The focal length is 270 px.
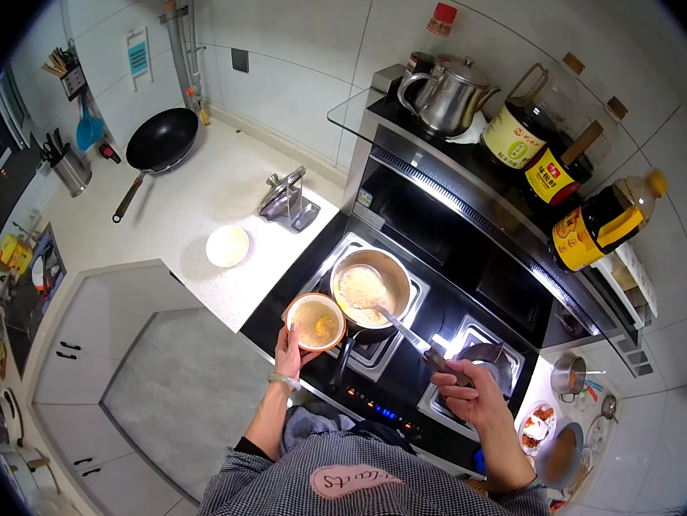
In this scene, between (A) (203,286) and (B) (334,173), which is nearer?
(A) (203,286)

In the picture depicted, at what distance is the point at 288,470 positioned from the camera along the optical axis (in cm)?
26.2

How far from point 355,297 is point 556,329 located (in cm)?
88.5

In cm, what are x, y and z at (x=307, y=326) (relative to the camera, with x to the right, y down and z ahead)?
(-7.6, 14.5, 54.7)

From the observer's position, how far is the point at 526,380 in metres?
0.692

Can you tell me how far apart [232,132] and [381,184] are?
65.4cm

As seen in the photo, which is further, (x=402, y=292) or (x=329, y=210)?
(x=329, y=210)

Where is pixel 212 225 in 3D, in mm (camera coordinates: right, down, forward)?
(-414, -105, 762)

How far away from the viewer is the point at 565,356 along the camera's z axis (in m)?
0.700

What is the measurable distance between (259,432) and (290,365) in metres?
0.143

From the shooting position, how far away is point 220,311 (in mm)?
664

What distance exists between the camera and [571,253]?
296 millimetres

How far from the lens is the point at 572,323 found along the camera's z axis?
711 millimetres

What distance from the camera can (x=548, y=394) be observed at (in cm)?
66.5

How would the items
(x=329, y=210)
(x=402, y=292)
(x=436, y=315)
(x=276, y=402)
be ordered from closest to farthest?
1. (x=276, y=402)
2. (x=402, y=292)
3. (x=436, y=315)
4. (x=329, y=210)

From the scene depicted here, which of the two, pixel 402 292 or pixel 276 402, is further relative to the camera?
pixel 402 292

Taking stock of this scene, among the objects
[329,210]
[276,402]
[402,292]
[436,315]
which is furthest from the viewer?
[329,210]

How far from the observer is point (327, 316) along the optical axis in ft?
1.844

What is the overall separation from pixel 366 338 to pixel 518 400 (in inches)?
23.23

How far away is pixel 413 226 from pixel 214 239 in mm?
618

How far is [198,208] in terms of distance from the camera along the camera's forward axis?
0.785m

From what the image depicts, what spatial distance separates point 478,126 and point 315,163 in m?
0.585

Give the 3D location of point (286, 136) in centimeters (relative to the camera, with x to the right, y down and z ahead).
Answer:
(-21.0, -44.3, 87.7)
